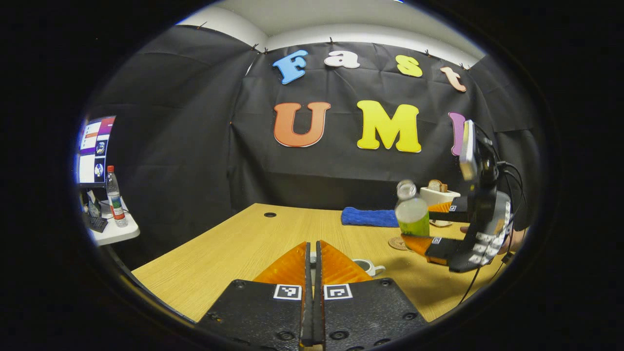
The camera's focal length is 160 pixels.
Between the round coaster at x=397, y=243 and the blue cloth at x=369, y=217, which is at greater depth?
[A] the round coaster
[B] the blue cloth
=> B
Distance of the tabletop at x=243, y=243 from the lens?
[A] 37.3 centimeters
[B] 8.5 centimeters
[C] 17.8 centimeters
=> A
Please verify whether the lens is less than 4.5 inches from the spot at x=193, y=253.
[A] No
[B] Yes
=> A
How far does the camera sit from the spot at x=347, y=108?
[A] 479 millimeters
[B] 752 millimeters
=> B
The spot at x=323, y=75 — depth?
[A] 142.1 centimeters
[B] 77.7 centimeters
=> B
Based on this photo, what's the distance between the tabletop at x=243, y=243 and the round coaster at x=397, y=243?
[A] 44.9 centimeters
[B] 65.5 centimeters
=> A
